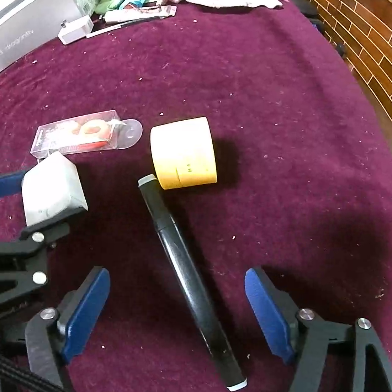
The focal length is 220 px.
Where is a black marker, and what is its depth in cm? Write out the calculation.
Pixel: (186, 282)
Edge pixels: (180, 288), (202, 279)
Size in pixels = sqrt((202 - 180)^2 + (288 - 279)^2) = 24 px
True size: about 1.3 cm
Depth = focal length * true size / size in pixels = 220 * 1.3 / 24 = 11.9 cm
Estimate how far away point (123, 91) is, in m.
0.175
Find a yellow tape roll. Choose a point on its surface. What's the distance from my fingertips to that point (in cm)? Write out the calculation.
Where the fingertips would meet: at (177, 274), depth: about 12.9 cm
Yellow tape roll: at (183, 154), depth: about 11.1 cm
Ahead = object depth - fingertip depth = 11.1 - 12.9 = -1.8 cm
Right of the fingertips: about 0.3 cm
Down from the fingertips: about -6.7 cm
Total distance = sqrt(ahead^2 + right^2 + down^2) = sqrt((-1.8)^2 + 0.3^2 + (-6.7)^2) = 6.9 cm
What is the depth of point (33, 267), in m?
0.092
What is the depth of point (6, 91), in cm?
23.7
